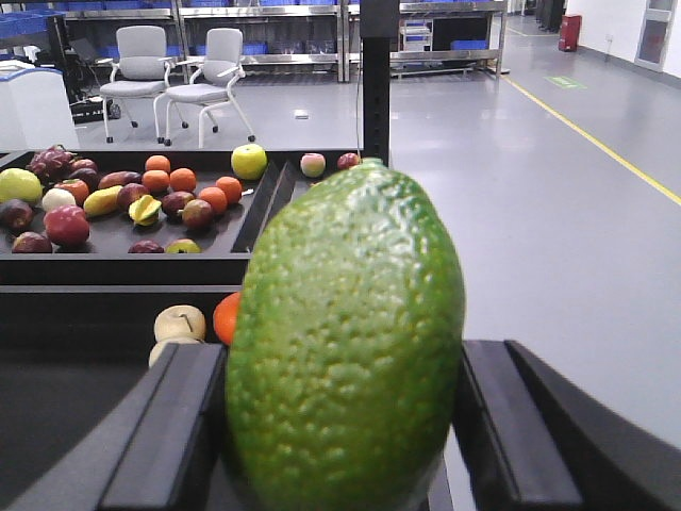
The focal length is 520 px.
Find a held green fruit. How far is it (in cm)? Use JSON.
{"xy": [346, 341], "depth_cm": 9.7}
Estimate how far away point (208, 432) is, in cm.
9.4
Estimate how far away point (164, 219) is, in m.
1.397
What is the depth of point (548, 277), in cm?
251.3
